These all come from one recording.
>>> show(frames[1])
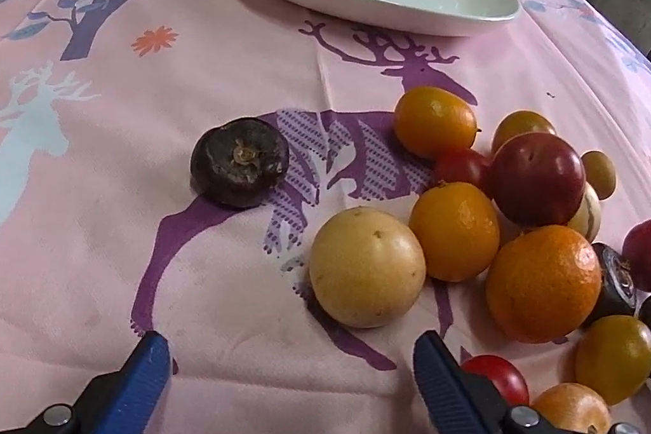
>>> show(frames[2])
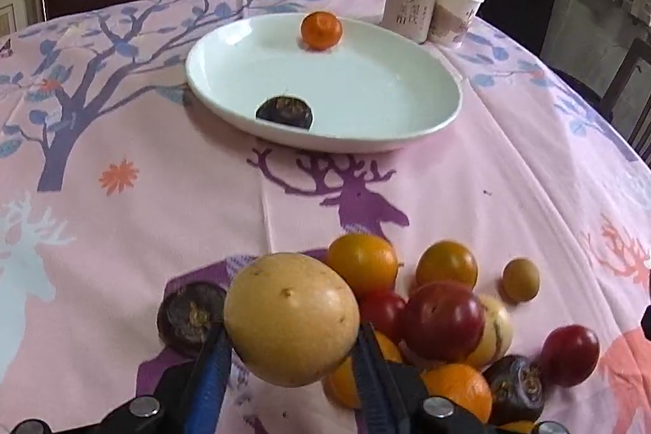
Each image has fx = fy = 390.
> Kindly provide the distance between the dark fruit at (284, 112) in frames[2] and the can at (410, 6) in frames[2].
Close to 288 mm.
